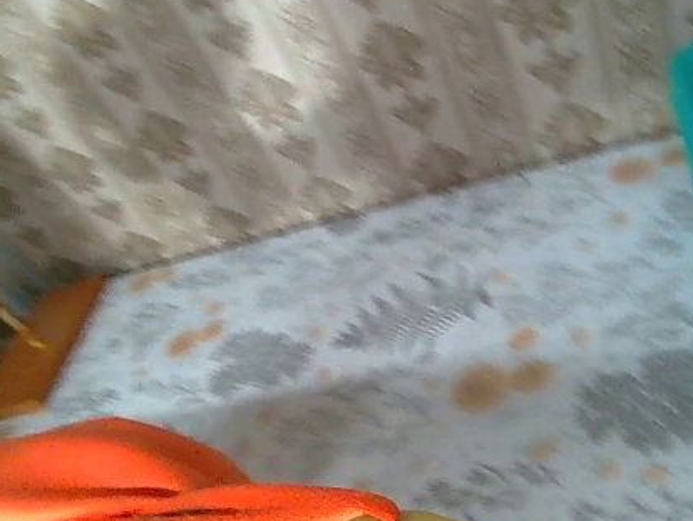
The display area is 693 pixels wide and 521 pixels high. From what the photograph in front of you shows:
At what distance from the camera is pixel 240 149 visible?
748mm

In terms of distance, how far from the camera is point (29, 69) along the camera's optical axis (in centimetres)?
73.1

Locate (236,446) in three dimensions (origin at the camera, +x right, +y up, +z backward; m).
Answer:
(-0.097, -0.165, -0.578)

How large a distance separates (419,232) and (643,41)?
0.900 ft

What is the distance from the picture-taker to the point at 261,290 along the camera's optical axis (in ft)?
2.420

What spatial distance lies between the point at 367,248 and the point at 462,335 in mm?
187

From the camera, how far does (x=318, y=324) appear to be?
650 mm

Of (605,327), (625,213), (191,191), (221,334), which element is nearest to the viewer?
(605,327)

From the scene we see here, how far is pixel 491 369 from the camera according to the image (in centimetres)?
51.1

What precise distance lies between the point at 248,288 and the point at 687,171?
46.8cm

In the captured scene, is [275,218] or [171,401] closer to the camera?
[171,401]

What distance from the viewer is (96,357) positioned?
2.612 ft

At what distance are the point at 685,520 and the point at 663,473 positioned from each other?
3.3cm

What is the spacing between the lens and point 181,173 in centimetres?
78.8

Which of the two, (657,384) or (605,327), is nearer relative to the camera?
(657,384)

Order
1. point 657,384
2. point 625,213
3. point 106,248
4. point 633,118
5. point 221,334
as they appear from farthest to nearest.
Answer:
point 106,248
point 221,334
point 633,118
point 625,213
point 657,384

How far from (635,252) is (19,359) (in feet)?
2.423

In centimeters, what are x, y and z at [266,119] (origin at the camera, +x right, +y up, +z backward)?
(-8.4, 14.9, -71.5)

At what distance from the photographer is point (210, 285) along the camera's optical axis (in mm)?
797

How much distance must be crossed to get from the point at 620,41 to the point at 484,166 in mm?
181

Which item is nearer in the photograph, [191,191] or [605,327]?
[605,327]

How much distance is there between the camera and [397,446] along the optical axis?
49.8 cm

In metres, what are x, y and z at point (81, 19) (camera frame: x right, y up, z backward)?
(-0.263, 0.239, -0.678)
